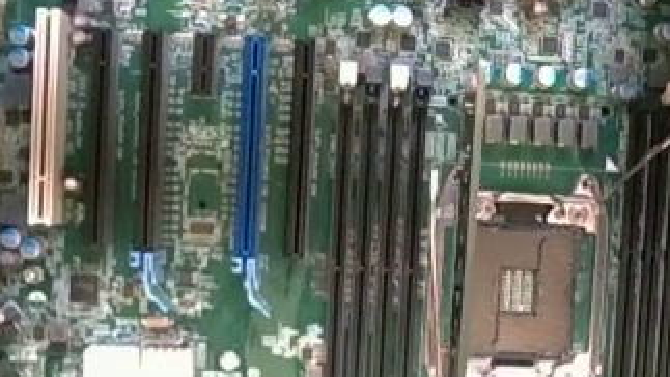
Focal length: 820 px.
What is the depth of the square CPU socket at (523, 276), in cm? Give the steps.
True span ≈ 5.6 cm
Opposite edges: (520, 356), (525, 228)
Span in pixels = √((525 - 520)² + (356 - 228)²) = 128 px
Depth = focal length × true span / span in pixels = 820 × 5.6 / 128 = 35.9 cm
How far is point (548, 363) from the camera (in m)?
0.354
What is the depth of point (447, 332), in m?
0.350
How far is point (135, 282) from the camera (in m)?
0.340
